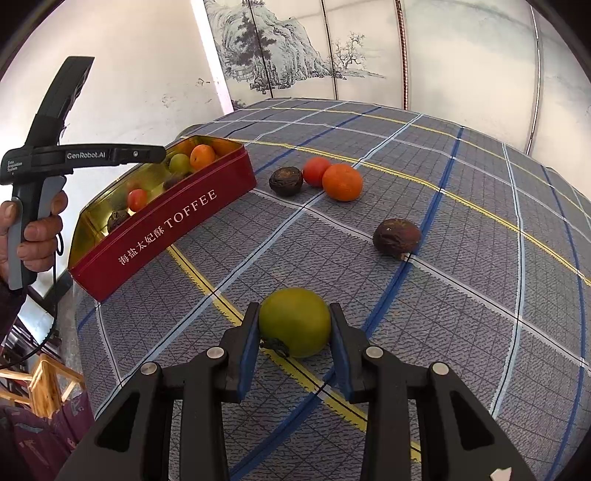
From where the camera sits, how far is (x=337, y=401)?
0.325 ft

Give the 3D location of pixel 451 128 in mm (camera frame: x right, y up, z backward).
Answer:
(323, 253, -332)

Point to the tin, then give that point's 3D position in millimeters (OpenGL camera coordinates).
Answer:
(173, 222), at (-118, 29, -199)

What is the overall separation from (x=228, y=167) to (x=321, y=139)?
17.5 cm

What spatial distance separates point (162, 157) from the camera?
7.46 inches

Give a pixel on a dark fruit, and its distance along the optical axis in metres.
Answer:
(285, 181), 0.215 metres

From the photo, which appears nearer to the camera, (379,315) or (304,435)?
(304,435)

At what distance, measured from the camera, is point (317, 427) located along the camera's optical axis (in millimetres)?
91

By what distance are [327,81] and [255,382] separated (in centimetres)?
130.3

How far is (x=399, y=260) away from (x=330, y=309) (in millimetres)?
76

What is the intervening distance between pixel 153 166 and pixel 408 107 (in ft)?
2.765

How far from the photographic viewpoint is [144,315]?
0.503 feet

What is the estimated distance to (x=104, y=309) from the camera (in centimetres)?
16.3

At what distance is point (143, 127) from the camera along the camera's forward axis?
120.5 centimetres

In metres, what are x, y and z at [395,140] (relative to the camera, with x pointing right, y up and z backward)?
(0.154, 0.169, -0.294)

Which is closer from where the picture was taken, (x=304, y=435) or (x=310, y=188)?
(x=304, y=435)

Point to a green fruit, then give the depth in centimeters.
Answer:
(294, 321), 9.7 centimeters

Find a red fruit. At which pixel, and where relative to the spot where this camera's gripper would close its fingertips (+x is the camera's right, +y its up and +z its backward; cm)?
[316,171], offset (2.0, 11.5, -8.3)

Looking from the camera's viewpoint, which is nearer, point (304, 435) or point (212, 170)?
point (304, 435)

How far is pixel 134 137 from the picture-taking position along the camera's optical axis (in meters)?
1.193

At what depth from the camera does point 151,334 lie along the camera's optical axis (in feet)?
0.462
